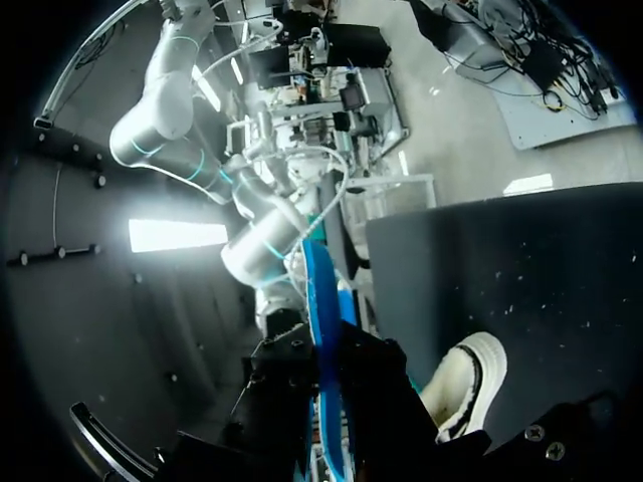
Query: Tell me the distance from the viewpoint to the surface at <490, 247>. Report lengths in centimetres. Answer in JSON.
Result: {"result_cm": 17.9}
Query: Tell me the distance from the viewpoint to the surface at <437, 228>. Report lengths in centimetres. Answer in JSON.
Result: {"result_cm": 28.5}
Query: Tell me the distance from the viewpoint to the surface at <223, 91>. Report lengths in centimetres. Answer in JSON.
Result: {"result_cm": 381.5}
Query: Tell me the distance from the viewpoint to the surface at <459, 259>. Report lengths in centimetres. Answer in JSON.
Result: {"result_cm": 23.9}
